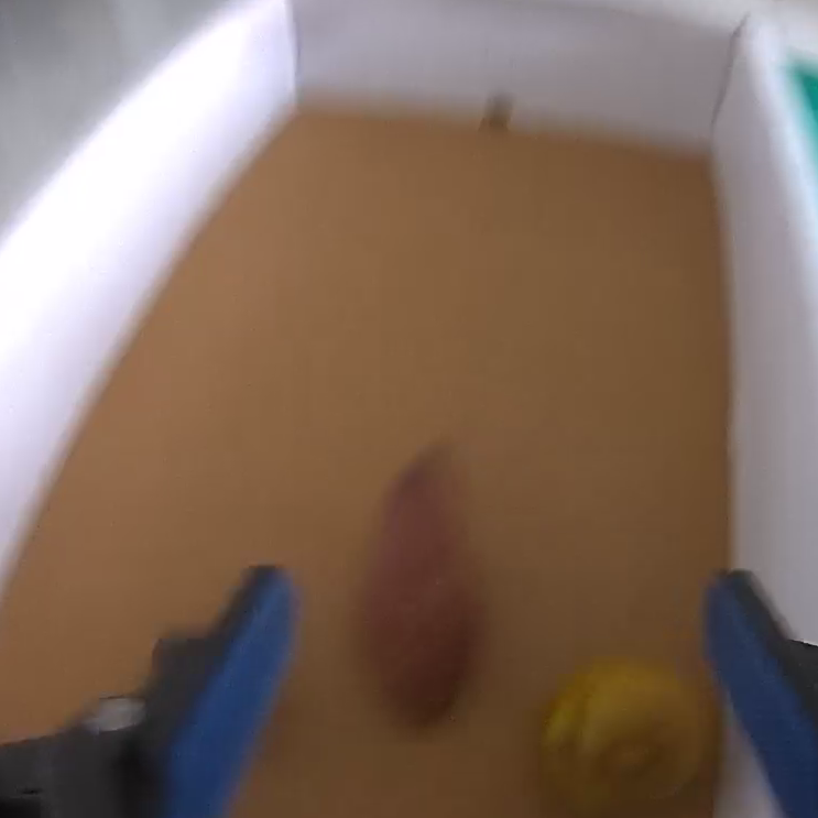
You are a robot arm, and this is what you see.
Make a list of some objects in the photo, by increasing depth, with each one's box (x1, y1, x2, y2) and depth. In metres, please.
- yellow fruit: [541, 661, 715, 818], 0.180 m
- brown oval object: [359, 447, 483, 726], 0.231 m

